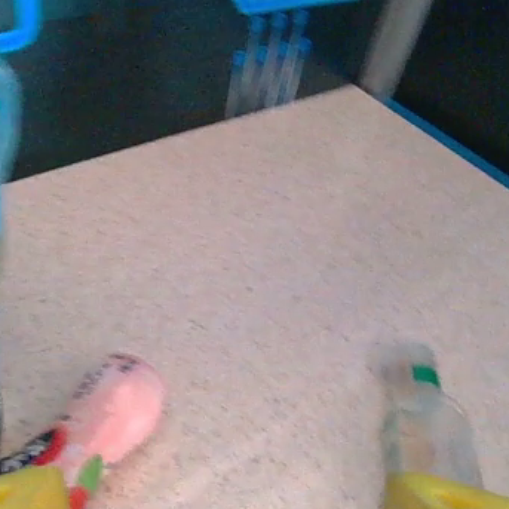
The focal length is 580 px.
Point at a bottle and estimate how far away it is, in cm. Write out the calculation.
Location: (428, 432)
Endpoints: (382, 428), (460, 412)
Size in pixels = sqrt((460 - 382)^2 + (428 - 412)^2) = 80 px
Actual size ≈ 6.0 cm
Depth = focal length * actual size / size in pixels = 580 * 6.0 / 80 = 43.5 cm
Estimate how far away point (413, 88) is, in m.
0.869
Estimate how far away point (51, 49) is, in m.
0.546
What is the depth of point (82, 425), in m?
0.379
